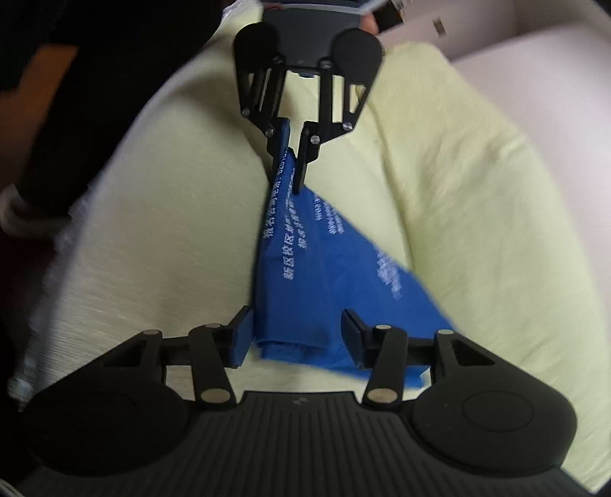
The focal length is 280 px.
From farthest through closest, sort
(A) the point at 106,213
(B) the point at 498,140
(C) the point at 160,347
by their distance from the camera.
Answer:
(B) the point at 498,140, (A) the point at 106,213, (C) the point at 160,347

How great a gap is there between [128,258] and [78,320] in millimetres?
36

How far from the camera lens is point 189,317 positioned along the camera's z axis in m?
0.12

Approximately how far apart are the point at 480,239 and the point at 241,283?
54.5cm

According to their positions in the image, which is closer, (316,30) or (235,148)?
(316,30)

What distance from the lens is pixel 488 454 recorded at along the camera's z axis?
0.112 feet

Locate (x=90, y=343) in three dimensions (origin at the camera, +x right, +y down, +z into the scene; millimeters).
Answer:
(-81, 35, 81)

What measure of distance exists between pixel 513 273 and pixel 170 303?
1.860 ft

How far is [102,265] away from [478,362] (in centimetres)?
14.0

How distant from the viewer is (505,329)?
401 mm

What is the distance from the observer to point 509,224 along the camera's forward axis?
0.49 meters

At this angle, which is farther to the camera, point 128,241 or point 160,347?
point 128,241

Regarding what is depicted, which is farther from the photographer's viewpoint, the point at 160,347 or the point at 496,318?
the point at 496,318

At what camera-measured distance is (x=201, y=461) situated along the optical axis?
0.124ft

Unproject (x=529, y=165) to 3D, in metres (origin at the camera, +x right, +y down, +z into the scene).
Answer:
(0.561, -0.214, 0.516)

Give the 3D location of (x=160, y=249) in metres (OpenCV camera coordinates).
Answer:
(-0.068, -0.001, 0.123)

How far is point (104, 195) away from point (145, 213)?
0.076 feet

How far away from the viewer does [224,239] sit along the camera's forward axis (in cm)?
16.2

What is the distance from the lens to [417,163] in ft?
2.40

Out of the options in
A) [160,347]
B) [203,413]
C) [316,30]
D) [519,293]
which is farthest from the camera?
[519,293]

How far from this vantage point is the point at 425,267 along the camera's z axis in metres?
0.58

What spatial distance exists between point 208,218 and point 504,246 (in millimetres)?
564

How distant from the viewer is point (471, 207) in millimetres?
564
